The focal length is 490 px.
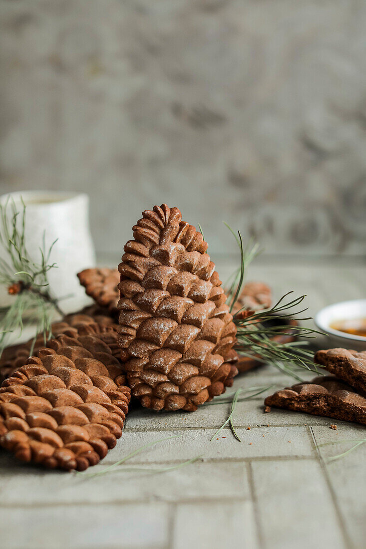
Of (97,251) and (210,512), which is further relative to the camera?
(97,251)

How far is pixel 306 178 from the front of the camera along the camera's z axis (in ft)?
3.22

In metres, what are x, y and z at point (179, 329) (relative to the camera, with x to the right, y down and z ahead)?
(0.00, 0.04, 0.35)

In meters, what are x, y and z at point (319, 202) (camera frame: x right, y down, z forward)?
(0.27, -0.14, 0.99)

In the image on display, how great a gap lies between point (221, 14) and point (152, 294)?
78 cm

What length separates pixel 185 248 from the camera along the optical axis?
1.19 ft

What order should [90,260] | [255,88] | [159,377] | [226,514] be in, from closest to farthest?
[226,514], [159,377], [90,260], [255,88]

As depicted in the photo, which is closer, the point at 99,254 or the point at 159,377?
the point at 159,377

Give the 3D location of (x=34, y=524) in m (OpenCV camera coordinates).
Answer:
(-0.08, 0.13, 0.26)

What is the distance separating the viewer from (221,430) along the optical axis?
0.35 m

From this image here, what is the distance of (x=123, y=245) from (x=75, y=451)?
2.55ft

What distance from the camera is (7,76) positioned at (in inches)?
39.0

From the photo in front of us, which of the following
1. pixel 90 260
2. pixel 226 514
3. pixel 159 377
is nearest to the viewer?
pixel 226 514

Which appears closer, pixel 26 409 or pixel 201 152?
pixel 26 409

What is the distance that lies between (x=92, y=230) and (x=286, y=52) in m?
0.52

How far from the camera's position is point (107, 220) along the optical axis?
105 cm

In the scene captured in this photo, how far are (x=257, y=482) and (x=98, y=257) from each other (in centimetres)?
81

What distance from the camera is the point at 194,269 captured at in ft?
1.18

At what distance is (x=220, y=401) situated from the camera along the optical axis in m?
0.40

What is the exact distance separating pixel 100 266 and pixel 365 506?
2.44 ft

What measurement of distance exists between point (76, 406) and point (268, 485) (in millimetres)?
130

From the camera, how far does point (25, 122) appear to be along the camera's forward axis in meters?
1.01

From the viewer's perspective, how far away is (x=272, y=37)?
93cm
